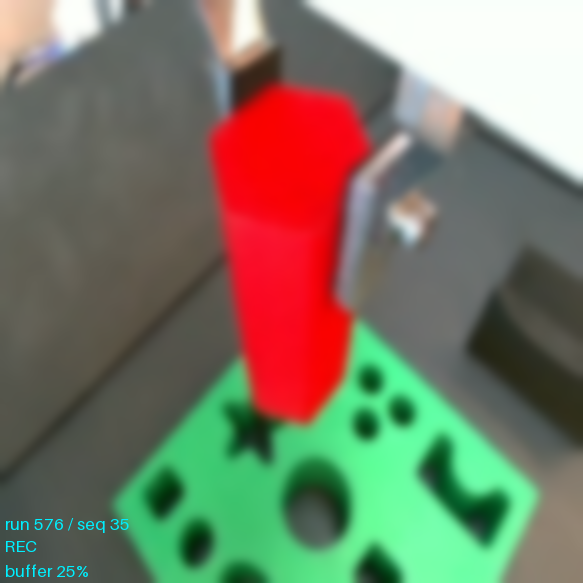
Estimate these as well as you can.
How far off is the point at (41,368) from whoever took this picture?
As far as I can tell, the point at (41,368) is 0.375 m from the camera.
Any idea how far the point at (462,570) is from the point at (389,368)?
Going straight from the point at (462,570) to the point at (389,368) covers 0.125 m.
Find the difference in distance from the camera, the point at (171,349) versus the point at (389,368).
Along the optical axis, the point at (171,349) is offset behind the point at (389,368) by 0.068 m.
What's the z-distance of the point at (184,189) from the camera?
From where the picture was taken, the point at (184,189) is about 0.448 m away.
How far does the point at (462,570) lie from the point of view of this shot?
In camera coordinates, the point at (462,570) has a depth of 0.289 m.
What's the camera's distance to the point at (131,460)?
Along the camera's viewing axis, the point at (131,460) is 0.376 m out.
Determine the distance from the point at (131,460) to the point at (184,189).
Straight-line distance, the point at (131,460) to the point at (184,189): 0.212 m.
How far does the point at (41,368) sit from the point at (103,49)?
The distance separating the point at (103,49) and the point at (41,368) is roughly 0.242 m.
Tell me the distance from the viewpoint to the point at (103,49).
Relative to the camera, the point at (103,49) sits at a depth of 0.419 m.
